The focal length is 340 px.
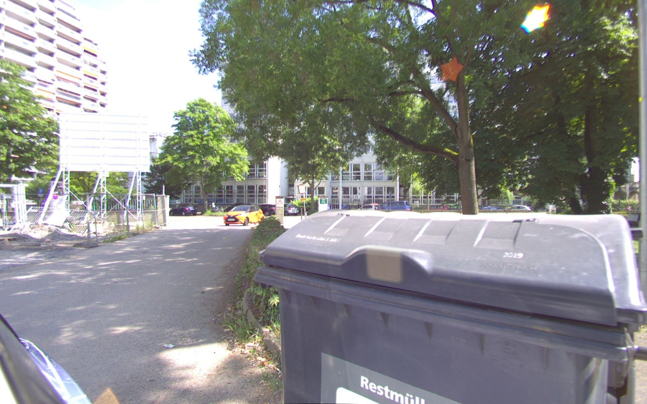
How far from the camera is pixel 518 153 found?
13.2 metres

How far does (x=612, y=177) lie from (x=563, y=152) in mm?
2846

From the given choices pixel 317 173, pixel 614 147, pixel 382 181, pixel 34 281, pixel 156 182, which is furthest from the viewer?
pixel 382 181

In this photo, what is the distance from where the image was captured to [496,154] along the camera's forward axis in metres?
13.4

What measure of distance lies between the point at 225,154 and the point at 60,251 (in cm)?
3039

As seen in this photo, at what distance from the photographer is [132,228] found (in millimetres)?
17220

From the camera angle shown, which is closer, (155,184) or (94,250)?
(94,250)

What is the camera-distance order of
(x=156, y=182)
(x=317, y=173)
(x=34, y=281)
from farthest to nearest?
(x=156, y=182) → (x=317, y=173) → (x=34, y=281)

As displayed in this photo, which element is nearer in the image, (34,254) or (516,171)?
(34,254)

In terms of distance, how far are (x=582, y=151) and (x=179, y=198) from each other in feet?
146

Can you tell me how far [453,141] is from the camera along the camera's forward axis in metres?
15.5

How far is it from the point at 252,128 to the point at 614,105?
1216cm

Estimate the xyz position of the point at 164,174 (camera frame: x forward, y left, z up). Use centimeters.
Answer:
(4516, 2070, 339)

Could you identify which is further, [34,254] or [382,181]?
[382,181]

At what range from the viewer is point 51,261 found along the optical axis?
961cm

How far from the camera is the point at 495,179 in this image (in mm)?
14077

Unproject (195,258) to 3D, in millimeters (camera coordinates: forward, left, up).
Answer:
(9471, 3458, -1587)

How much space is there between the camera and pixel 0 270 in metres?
8.56

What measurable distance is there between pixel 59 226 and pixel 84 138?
580cm

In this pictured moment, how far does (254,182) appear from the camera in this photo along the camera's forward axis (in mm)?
50277

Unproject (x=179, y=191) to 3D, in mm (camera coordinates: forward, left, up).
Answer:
(45038, 18659, 1283)

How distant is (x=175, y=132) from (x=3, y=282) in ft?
122

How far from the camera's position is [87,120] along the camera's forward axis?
20558mm
